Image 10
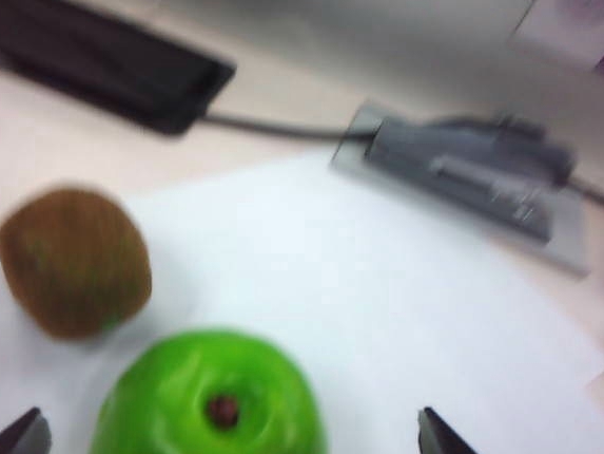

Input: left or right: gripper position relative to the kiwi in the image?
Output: Right.
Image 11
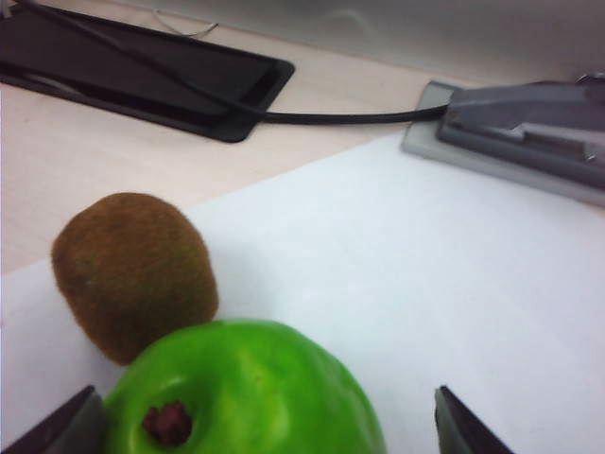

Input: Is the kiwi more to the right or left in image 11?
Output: Left.
